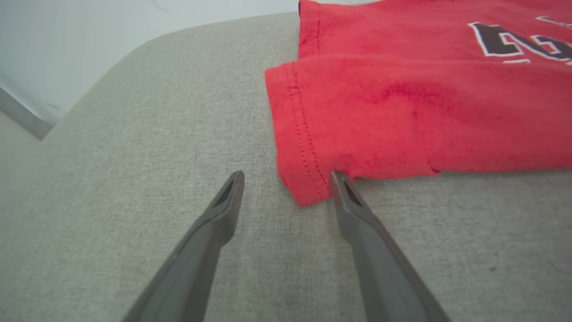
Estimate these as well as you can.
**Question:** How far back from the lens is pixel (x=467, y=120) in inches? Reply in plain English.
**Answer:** In this image, the depth of pixel (x=467, y=120) is roughly 4.1 inches.

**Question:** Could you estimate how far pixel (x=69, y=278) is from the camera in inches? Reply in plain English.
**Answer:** Pixel (x=69, y=278) has a depth from the camera of 4.5 inches.

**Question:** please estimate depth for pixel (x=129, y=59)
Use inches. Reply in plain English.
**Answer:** As far as I can tell, pixel (x=129, y=59) is 12.0 inches from the camera.

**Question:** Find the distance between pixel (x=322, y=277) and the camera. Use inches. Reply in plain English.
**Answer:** The distance between the lens and pixel (x=322, y=277) is 3.9 inches.

